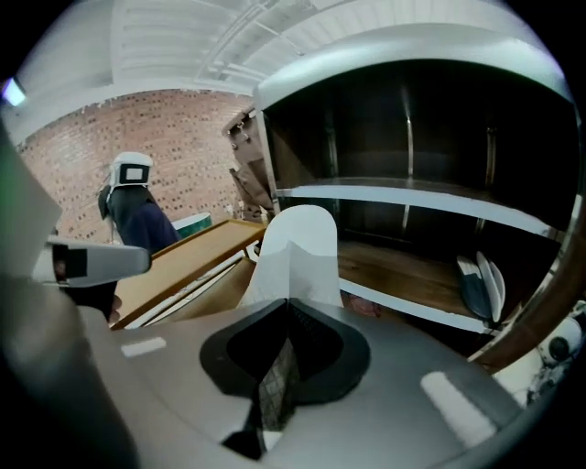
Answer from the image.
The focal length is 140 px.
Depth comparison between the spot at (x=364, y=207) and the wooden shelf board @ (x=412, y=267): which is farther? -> the spot at (x=364, y=207)
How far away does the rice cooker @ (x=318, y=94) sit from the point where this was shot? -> not visible
